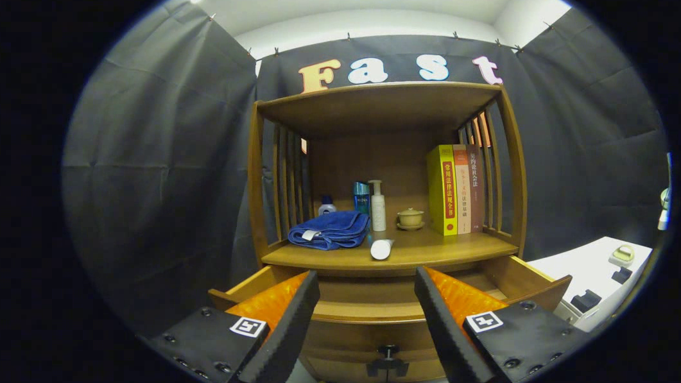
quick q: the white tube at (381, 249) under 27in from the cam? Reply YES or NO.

YES

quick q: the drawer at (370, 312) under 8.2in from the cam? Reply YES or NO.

NO

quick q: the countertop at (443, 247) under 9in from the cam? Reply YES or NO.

NO

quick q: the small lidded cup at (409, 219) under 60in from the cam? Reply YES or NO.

YES

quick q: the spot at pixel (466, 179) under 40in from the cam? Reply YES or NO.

YES

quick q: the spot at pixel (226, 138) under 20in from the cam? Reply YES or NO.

NO

